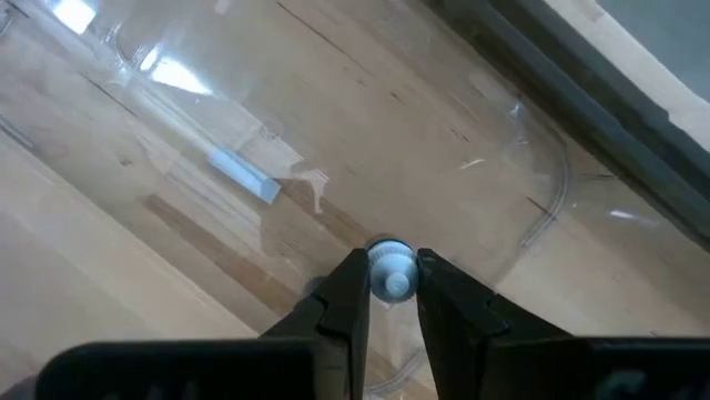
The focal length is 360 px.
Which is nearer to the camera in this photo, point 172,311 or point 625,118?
point 625,118

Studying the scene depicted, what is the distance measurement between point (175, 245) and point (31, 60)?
0.096 metres

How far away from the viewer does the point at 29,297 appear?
0.160m

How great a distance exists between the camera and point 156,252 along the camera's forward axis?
0.509 feet

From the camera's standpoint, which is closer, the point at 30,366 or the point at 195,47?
the point at 195,47

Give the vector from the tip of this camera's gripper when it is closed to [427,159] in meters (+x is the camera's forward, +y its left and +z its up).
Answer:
(0.037, -0.017, 0.035)

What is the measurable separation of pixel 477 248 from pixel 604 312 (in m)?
0.061

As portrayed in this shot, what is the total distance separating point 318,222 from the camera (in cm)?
15.1

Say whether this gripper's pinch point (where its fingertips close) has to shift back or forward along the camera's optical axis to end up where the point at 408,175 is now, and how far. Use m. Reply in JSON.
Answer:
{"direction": "forward", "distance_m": 0.038}

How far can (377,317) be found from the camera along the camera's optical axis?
0.155 meters

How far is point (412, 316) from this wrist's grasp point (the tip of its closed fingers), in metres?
0.056

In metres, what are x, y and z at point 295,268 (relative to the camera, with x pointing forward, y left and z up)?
(0.154, 0.028, -0.029)

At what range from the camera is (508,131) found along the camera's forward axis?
0.144 m

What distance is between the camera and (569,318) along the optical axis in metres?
0.152

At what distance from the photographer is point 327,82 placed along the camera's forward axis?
0.472 ft

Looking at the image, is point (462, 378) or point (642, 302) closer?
point (462, 378)

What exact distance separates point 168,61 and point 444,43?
11.2 cm

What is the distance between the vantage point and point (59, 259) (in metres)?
0.157

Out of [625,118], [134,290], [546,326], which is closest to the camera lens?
[546,326]

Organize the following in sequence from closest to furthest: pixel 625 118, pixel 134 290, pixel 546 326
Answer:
1. pixel 546 326
2. pixel 625 118
3. pixel 134 290

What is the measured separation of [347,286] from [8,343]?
7.31 inches

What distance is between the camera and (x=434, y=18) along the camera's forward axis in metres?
0.139

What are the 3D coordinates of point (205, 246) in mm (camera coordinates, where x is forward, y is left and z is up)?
(154, 66, -19)

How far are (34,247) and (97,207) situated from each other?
35 millimetres

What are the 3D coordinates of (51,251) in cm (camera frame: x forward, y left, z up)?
(15.7, 13.7, -2.2)

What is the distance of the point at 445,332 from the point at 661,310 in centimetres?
13.2

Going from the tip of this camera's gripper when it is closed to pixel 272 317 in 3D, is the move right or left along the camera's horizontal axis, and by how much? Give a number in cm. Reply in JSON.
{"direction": "left", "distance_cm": 4.9}
